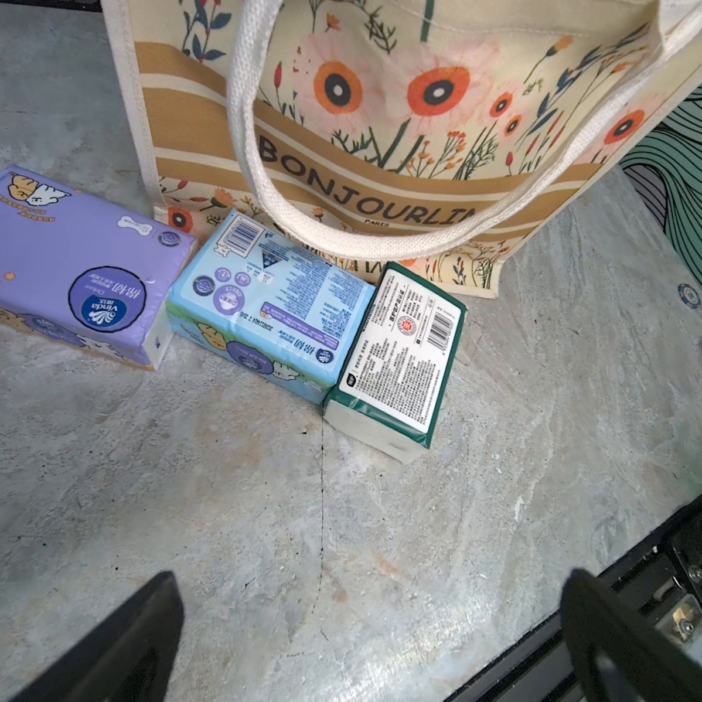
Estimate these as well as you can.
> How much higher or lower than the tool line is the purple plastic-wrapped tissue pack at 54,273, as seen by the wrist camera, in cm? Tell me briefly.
1.5 cm up relative to the gripper axis.
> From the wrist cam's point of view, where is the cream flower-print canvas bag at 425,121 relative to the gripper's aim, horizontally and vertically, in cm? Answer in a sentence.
Move 3.1 cm right and 10.0 cm up to align with the cream flower-print canvas bag.
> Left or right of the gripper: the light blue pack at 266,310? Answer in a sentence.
I'd say left.
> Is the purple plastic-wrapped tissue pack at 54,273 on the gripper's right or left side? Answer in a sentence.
For the purple plastic-wrapped tissue pack at 54,273, it's left.
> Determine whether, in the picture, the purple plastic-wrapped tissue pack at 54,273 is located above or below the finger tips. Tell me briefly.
The purple plastic-wrapped tissue pack at 54,273 appears above the finger tips in the picture.
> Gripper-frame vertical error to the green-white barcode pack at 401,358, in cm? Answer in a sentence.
For the arm to point straight at the green-white barcode pack at 401,358, its up/down shift in the gripper's frame is 5.8 cm down.
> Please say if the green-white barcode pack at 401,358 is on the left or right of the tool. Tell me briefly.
Right.
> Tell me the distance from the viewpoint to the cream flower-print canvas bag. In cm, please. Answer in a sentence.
Its depth is about 22.9 cm.
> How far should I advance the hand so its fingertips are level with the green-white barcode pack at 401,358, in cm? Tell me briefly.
22.5 cm more.
